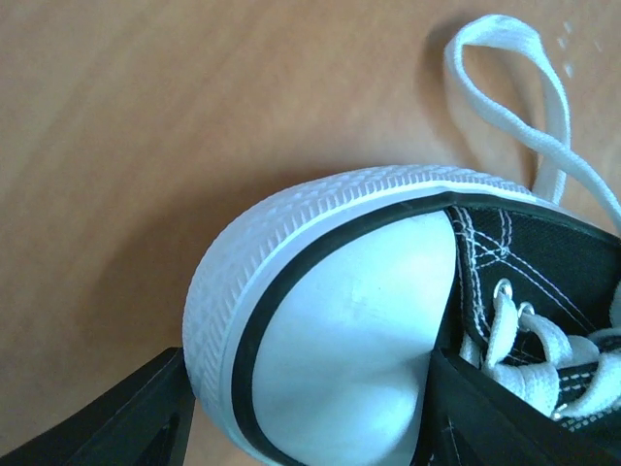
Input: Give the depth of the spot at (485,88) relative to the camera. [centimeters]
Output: roughly 12.7 centimeters
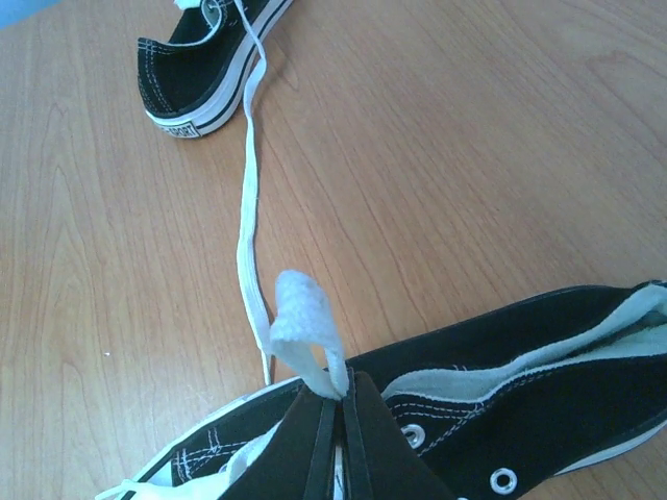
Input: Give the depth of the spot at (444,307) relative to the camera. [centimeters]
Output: roughly 20.5 centimeters
